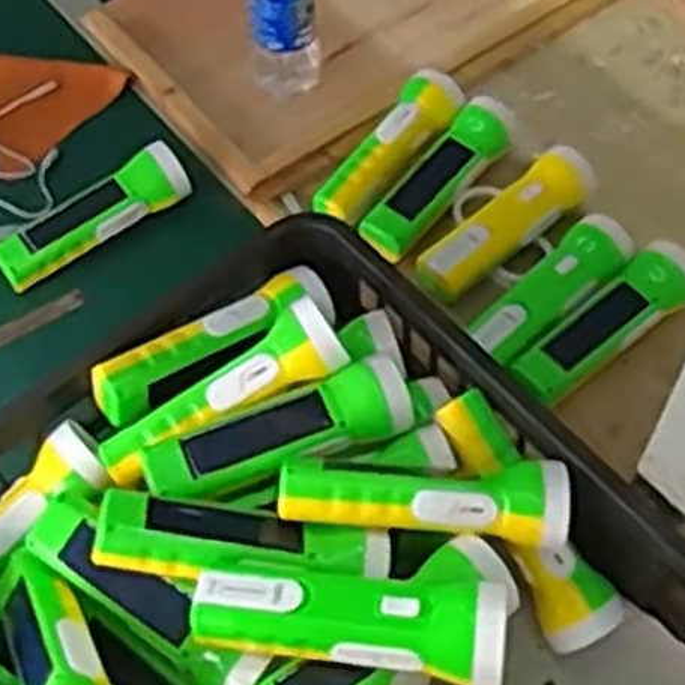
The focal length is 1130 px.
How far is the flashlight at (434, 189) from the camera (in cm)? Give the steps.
Endpoints: (503, 108), (376, 251)
Real span ≈ 16.0 cm
Span in pixels = √((503 − 376)² + (251 − 108)²) = 191 px
Distance from the camera = focal length × real span ÷ span in pixels = 1130 × 16.0 ÷ 191 = 94.7 cm
